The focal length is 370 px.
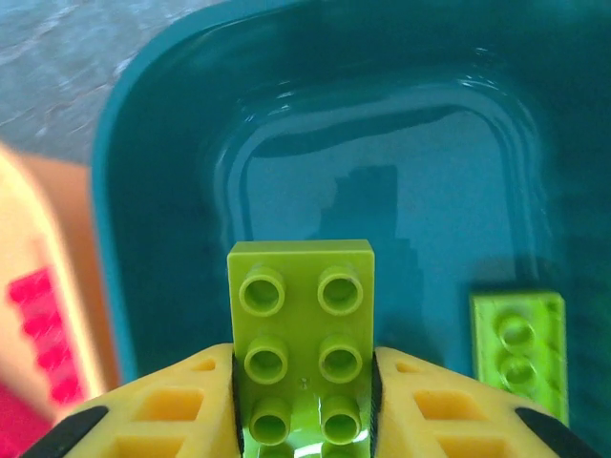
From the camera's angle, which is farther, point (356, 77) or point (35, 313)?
point (35, 313)

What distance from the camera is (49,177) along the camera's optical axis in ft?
0.401

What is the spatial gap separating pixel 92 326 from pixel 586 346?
0.176 m

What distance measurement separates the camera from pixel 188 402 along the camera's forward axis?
7.0cm

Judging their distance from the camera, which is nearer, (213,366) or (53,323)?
(213,366)

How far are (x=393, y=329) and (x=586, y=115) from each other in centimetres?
10.7

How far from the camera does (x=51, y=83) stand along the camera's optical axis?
181 mm

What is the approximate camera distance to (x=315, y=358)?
0.082 metres

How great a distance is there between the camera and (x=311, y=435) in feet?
0.278

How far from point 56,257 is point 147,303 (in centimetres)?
3.1

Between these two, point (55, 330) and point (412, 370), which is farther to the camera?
point (55, 330)

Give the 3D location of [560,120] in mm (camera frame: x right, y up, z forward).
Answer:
(88, 37, 129)

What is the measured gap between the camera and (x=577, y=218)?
0.134m

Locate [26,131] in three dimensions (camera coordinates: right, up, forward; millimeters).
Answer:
(-142, 47, 185)

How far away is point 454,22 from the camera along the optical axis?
11.1 centimetres

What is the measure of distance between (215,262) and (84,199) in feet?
0.185

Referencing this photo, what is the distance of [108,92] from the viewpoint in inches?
6.96

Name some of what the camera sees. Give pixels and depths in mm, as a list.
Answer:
- dark teal container (153, 172): 126 mm
- lime green lego (301, 334): 80 mm
